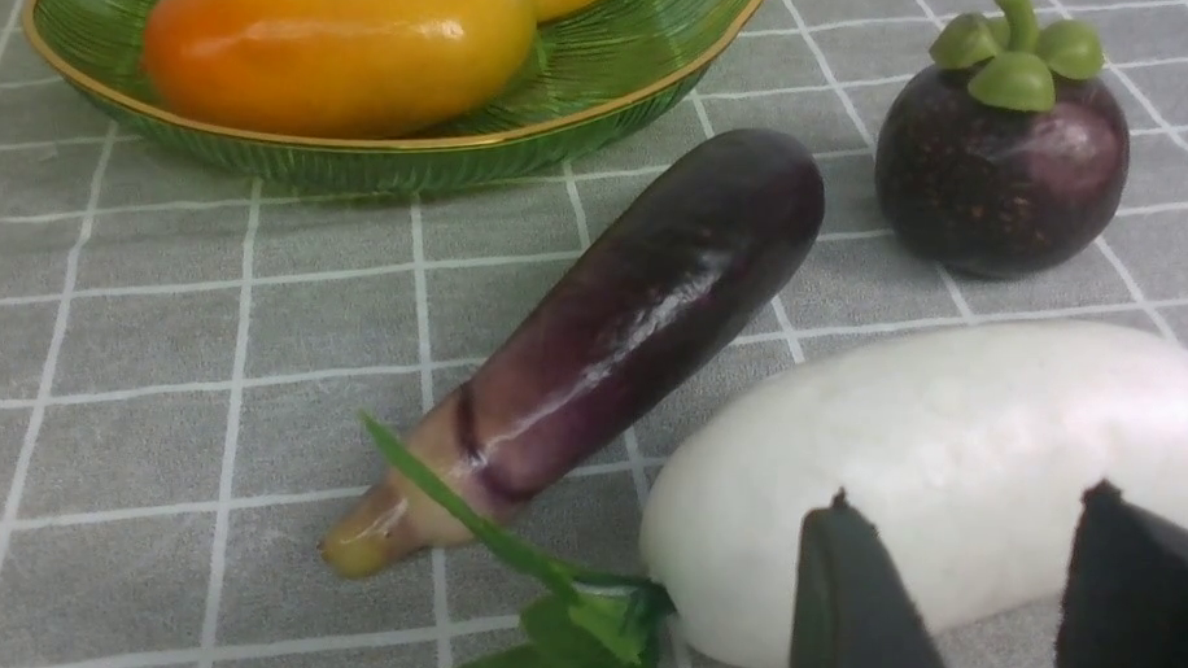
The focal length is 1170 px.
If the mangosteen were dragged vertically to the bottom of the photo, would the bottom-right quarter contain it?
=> yes
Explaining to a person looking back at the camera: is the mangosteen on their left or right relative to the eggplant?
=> left
